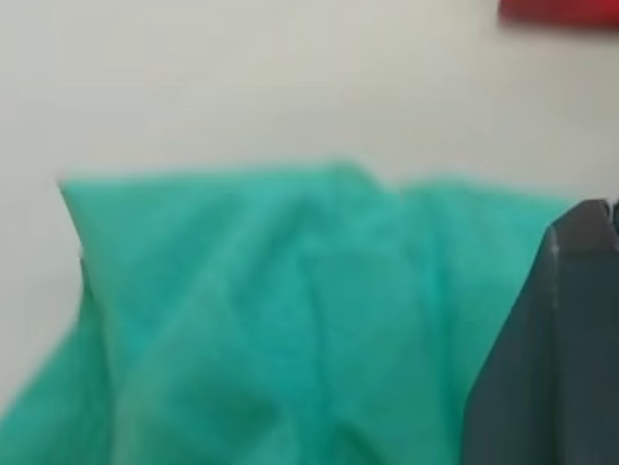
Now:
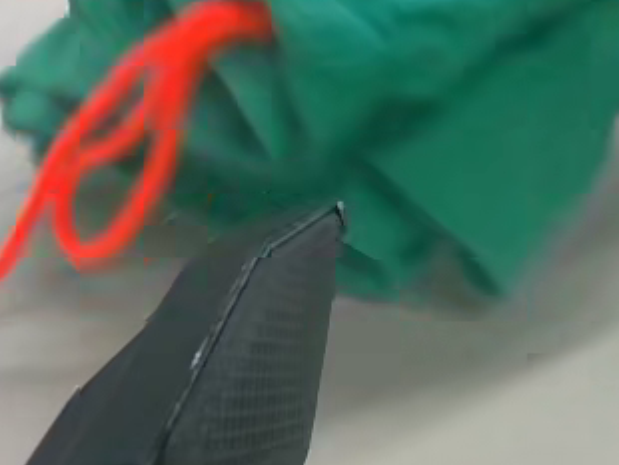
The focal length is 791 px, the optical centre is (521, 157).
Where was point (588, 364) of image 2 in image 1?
out of view
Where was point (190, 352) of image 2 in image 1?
on the gripper
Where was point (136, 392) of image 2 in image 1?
on the gripper
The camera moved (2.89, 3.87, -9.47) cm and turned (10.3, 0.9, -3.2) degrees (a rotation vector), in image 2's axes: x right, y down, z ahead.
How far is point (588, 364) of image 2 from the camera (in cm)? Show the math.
Same point in image 1: out of view, so can't triangulate
Estimated depth ≈ 25.2 cm
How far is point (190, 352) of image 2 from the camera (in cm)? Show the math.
Same point in image 1: it moves with the camera, so can't triangulate
Estimated depth ≈ 6.3 cm
